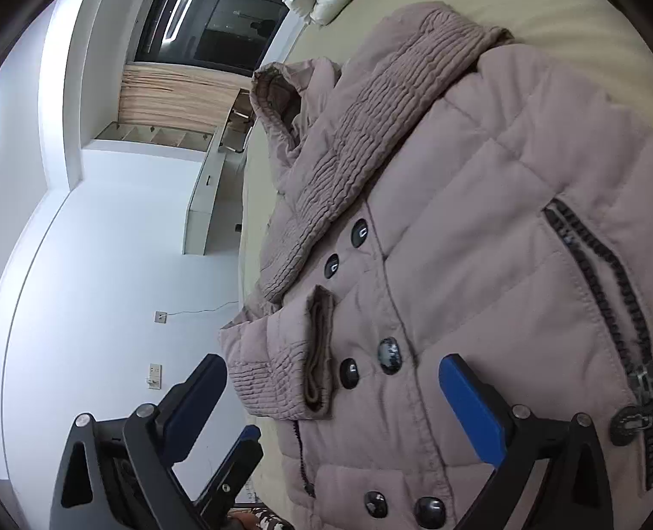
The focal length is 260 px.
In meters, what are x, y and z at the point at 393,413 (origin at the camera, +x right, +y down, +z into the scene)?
(0.042, 0.092, 0.140)

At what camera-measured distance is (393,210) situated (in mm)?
174

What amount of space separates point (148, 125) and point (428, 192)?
3232mm

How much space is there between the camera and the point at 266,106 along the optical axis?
0.452m

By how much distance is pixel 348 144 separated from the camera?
216 mm

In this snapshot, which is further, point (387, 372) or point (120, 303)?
point (120, 303)

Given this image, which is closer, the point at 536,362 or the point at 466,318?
the point at 536,362

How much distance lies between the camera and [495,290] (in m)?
0.101

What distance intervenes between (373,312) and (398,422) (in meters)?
0.076

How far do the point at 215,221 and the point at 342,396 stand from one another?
2.311 metres

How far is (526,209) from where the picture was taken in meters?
0.090

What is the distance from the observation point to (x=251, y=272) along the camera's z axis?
25.02 inches

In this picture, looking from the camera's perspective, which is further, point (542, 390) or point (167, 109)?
point (167, 109)

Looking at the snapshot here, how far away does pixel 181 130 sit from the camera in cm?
233.0

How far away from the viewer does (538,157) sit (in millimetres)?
83

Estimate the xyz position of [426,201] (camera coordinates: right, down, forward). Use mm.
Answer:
(60, -39, 147)

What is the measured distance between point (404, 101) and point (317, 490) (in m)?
0.359

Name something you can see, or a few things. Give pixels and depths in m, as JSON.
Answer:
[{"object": "coat", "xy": [479, 196], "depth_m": 0.114}, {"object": "sleeve cuff", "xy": [319, 350], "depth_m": 0.223}]
